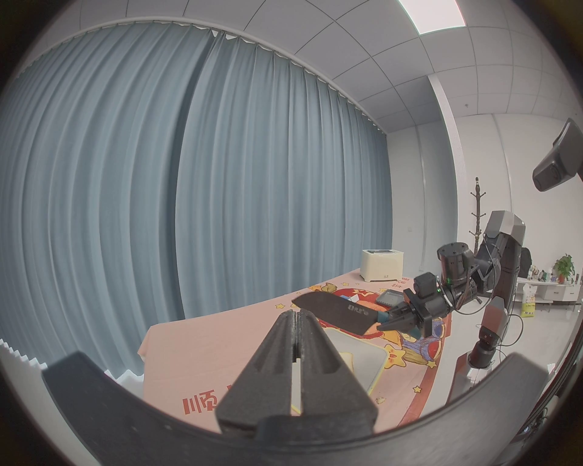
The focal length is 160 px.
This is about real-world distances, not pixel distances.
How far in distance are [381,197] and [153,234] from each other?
2.818m

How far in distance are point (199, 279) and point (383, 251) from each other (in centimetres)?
110.7

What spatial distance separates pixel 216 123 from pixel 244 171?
1.285ft

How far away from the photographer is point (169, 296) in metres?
0.744

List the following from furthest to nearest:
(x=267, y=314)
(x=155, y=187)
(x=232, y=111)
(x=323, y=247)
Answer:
(x=323, y=247)
(x=232, y=111)
(x=155, y=187)
(x=267, y=314)

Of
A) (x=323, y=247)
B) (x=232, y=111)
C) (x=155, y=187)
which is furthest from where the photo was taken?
(x=323, y=247)

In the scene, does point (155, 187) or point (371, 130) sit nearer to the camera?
point (155, 187)

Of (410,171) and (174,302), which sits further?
(410,171)

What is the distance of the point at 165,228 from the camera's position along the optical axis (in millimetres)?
737

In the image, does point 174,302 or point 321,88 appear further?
point 321,88

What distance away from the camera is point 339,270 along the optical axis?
1.738 m

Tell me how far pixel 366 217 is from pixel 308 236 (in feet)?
3.667

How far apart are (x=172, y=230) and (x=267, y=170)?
754 millimetres

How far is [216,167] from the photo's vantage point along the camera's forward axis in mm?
898

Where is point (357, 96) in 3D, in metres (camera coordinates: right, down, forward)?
(0.937, -1.949, 1.715)

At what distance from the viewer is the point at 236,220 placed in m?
1.017

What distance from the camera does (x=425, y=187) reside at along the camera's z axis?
210.1 cm

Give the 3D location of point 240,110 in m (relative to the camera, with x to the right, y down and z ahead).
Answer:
(-0.378, -0.910, 0.958)

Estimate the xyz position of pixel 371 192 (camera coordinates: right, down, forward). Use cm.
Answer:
(114.4, -57.5, 209.2)

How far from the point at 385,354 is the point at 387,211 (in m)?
2.695

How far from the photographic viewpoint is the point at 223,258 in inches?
39.10

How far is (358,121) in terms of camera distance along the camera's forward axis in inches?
75.50

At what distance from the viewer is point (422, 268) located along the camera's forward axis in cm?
216.0
